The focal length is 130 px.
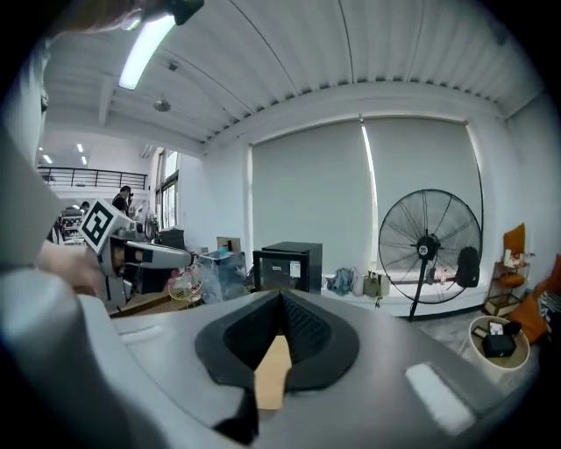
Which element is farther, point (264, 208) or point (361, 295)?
point (264, 208)

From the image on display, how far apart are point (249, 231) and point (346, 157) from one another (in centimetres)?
169.5

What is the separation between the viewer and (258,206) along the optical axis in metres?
1.993

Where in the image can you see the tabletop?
(273, 377)

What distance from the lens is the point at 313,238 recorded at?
1.684m

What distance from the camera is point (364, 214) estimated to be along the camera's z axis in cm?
140.5

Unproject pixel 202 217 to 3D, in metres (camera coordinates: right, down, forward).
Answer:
(-1.507, -0.139, 2.362)

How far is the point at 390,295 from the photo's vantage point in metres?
1.097

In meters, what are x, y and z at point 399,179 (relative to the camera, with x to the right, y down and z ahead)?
(1.357, -0.524, 1.178)

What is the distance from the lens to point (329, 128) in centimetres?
147.0

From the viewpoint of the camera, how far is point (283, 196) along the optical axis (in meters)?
1.815

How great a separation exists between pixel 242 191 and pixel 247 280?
1245mm

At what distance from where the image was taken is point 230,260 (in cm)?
164.0

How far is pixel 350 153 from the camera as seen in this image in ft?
4.605

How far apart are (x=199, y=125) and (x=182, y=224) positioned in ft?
7.200

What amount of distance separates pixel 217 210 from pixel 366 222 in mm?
2234

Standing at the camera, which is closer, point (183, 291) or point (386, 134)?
point (386, 134)

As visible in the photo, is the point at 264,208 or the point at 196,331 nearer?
the point at 196,331
